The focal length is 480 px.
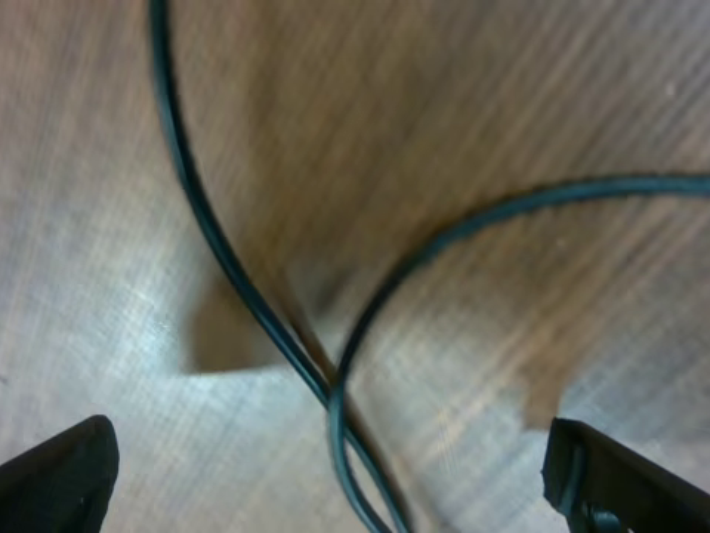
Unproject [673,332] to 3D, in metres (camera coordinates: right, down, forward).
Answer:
(0.061, 0.013, 0.094)

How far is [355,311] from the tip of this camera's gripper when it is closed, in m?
0.026

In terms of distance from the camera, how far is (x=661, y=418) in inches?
3.97

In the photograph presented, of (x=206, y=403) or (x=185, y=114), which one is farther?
(x=206, y=403)

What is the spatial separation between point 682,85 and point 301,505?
121 millimetres

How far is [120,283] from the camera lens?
0.349ft

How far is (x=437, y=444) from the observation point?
11.0cm

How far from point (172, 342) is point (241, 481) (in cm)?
4.2

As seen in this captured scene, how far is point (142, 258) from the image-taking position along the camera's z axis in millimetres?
104

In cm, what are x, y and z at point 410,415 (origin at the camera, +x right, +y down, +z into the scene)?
(1.2, 3.3, 10.9)

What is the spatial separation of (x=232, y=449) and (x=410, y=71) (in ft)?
0.315

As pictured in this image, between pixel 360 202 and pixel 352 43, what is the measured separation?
28mm

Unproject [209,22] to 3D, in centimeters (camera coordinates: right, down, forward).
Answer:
(-2.6, -4.4, 8.5)

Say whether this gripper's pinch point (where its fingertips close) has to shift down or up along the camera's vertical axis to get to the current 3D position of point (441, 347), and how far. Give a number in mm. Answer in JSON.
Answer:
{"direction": "up", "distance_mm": 18}

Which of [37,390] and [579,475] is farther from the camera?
[37,390]

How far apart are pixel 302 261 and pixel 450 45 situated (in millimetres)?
48

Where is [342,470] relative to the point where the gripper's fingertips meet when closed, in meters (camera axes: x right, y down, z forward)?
(0.000, 0.014, 0.019)

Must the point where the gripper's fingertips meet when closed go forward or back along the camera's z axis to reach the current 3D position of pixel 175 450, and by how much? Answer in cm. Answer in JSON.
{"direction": "forward", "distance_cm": 2.7}

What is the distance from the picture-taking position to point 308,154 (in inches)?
3.58

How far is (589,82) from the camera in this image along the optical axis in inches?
3.19

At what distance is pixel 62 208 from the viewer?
10.2 centimetres

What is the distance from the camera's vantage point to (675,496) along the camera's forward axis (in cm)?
6.5

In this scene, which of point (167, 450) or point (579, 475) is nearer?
point (579, 475)

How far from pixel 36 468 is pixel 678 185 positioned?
0.370 ft

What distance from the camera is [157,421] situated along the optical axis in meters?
0.119
